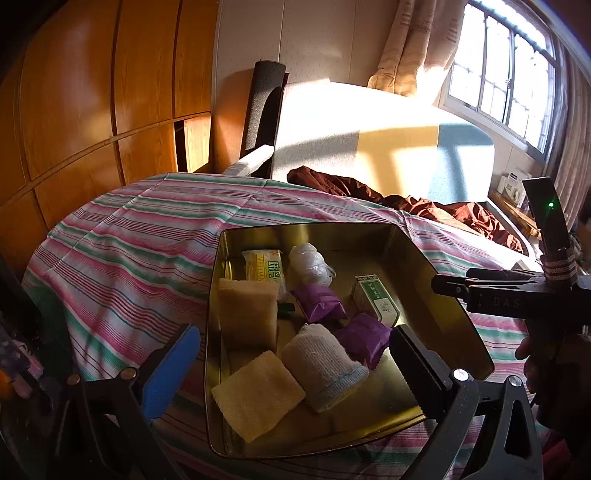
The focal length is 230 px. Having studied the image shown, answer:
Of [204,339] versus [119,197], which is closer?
[204,339]

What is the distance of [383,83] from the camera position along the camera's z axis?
2.797 ft

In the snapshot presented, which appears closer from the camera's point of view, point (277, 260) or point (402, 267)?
point (277, 260)

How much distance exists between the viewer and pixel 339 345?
0.191 m

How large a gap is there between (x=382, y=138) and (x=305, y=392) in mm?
1028

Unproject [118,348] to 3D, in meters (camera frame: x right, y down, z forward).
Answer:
(-0.207, 0.107, 0.193)

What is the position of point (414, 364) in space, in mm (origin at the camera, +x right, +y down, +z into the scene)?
(51, 44, 78)

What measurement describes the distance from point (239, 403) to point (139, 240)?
35.9 centimetres

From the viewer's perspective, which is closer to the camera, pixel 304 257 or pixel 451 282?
pixel 451 282

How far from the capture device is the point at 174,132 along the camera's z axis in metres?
0.892

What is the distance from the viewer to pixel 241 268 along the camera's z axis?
31.9 cm

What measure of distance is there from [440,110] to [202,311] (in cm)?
122.1

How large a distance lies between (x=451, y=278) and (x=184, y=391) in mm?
283

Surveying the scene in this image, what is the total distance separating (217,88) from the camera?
1.052m

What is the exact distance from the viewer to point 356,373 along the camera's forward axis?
6.69 inches

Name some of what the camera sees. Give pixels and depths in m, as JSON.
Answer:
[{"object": "gold tin box", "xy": [413, 271], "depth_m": 0.310}, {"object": "yellow snack pack", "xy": [264, 270], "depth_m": 0.290}, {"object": "white rolled sock", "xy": [323, 366], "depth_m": 0.169}, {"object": "striped cloth", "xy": [122, 251], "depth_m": 0.319}]

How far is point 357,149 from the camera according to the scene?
2.985 ft

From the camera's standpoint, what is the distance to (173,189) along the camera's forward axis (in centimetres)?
53.5
